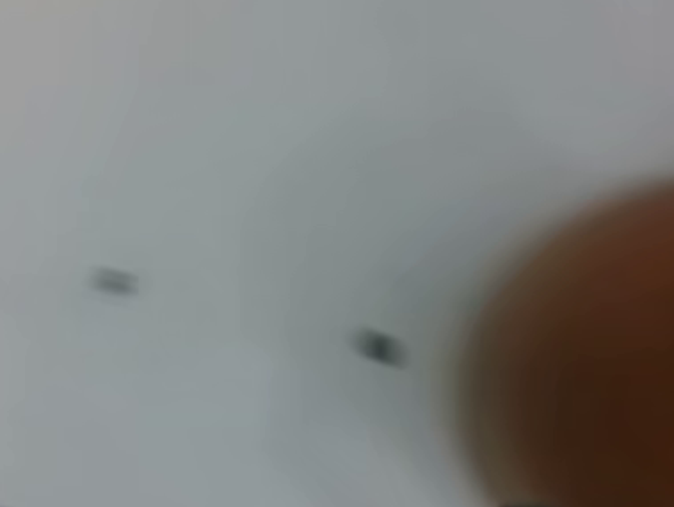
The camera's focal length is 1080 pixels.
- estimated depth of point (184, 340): 28.7 centimetres
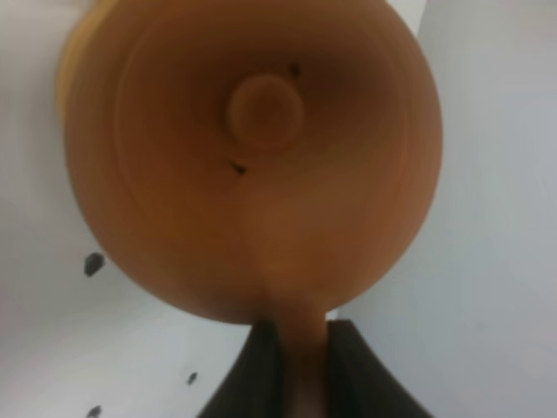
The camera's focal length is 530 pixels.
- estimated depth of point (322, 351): 10.6 centimetres
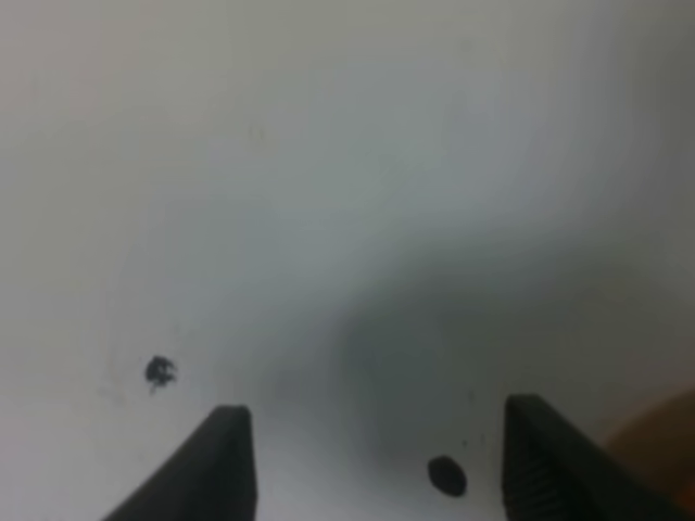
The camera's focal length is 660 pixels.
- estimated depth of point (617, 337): 17.7 centimetres
